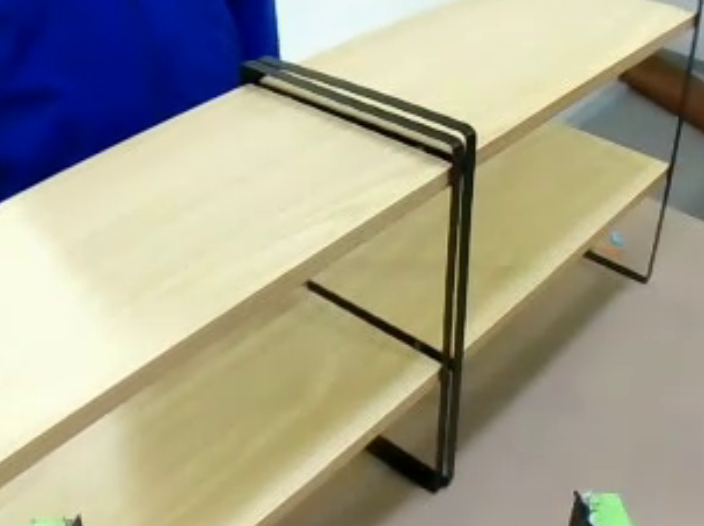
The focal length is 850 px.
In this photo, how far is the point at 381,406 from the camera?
618mm

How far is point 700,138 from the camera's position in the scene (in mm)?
3121

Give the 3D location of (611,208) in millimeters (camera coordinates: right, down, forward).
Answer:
(259, -56, 817)

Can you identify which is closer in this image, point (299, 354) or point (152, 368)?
point (152, 368)

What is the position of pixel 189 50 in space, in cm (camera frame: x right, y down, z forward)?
(-16.0, -21.4, 81.6)

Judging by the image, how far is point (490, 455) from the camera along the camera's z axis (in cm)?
77.8

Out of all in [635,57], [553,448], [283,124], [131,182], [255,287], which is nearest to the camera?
[255,287]

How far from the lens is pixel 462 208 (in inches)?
21.92

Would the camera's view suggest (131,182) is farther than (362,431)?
No

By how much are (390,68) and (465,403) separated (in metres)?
0.347

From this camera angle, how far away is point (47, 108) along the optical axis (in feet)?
2.506

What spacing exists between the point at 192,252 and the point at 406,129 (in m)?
0.173

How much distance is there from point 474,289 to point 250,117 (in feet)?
0.820

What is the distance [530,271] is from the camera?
29.17 inches

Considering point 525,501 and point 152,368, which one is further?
point 525,501

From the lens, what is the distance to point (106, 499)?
55.1 cm

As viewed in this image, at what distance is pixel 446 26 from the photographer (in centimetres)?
73.3

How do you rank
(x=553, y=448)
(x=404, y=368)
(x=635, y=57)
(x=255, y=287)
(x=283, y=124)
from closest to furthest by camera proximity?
(x=255, y=287) → (x=283, y=124) → (x=404, y=368) → (x=635, y=57) → (x=553, y=448)

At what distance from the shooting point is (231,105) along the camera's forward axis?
24.24 inches

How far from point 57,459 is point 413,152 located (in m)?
0.333

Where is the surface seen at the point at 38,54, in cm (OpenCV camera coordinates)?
(-28.9, -19.7, 73.5)

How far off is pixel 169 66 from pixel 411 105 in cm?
34.0

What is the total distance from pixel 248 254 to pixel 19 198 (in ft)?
0.562
